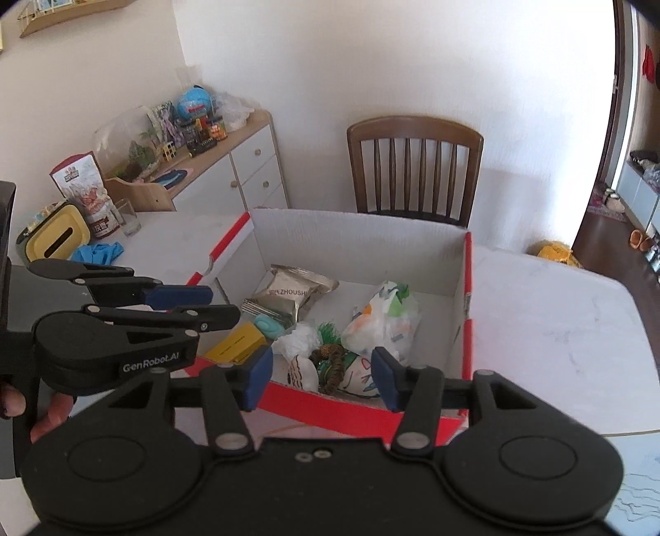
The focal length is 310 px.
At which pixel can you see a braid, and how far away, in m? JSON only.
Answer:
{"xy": [334, 367], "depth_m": 0.285}

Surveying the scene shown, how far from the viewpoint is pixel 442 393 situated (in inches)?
3.10

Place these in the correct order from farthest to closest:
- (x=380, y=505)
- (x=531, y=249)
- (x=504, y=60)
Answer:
(x=531, y=249) → (x=504, y=60) → (x=380, y=505)

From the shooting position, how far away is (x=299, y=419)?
0.926 feet

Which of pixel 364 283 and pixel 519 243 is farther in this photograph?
pixel 519 243

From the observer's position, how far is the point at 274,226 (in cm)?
39.8

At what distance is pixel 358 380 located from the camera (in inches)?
11.10

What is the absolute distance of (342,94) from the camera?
0.938 metres

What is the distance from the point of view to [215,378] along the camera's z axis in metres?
0.085

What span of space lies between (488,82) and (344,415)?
41.48 inches

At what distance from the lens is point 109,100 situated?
2.289ft

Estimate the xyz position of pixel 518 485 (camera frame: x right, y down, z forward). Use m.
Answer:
(0.035, 0.037, 0.038)

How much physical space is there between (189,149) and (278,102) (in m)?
0.383

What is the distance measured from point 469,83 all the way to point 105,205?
44.56 inches

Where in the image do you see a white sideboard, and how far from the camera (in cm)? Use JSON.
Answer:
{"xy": [231, 173], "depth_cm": 91.2}

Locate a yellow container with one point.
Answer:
(54, 239)

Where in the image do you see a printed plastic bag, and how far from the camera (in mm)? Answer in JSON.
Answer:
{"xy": [384, 322], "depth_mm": 283}

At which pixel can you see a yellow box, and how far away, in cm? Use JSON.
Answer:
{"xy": [237, 344], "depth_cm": 33.5}

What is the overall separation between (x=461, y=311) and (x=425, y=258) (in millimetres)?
103

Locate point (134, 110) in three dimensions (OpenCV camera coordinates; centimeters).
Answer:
(-61.8, -56.2, 74.9)

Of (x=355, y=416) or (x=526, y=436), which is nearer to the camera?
(x=526, y=436)

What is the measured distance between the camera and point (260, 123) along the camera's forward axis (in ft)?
3.408

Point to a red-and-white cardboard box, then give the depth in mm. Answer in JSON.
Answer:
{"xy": [355, 237], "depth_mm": 368}
